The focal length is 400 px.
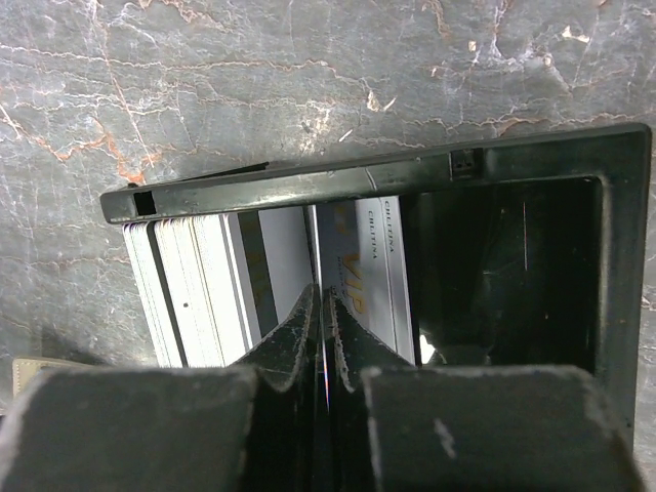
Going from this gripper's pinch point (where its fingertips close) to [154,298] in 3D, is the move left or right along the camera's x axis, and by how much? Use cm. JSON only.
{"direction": "left", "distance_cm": 6.6}

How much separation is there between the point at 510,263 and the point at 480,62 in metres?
0.079

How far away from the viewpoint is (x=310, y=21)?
0.539 feet

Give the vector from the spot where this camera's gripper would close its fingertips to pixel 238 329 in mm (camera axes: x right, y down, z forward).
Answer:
(-31, 13, 1)

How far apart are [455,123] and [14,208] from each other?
25.7 centimetres

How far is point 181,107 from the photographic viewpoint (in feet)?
0.630

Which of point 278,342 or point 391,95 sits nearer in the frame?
point 278,342

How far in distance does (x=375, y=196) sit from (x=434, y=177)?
0.015 metres

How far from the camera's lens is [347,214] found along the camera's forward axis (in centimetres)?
15.9

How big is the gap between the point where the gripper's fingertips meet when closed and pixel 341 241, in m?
0.026

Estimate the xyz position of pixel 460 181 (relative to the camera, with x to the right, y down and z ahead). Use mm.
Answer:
(31, -15, 92)

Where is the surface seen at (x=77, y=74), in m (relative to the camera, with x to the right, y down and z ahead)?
(-0.127, -0.089, 0.203)

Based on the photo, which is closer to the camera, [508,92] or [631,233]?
[631,233]

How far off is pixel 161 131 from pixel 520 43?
0.163 m

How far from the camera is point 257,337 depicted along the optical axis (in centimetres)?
15.5

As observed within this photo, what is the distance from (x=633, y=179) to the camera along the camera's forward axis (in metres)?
0.082

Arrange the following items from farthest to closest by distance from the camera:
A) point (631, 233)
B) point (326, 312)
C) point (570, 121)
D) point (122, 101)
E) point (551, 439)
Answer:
point (122, 101)
point (570, 121)
point (326, 312)
point (631, 233)
point (551, 439)

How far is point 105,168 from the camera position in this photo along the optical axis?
0.215 meters

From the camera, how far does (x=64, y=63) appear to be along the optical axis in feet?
0.669

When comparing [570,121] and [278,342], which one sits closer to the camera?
[278,342]

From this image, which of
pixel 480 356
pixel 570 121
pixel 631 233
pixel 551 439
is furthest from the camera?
pixel 480 356

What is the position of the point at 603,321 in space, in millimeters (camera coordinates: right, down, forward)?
(66, 18, 95)

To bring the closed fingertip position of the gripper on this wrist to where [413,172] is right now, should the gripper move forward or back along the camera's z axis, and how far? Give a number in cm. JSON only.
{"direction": "back", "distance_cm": 5.4}

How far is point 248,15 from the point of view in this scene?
0.171m

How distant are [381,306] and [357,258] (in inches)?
0.85

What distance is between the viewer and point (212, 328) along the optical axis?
0.505 feet

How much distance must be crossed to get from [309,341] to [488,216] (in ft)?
0.330
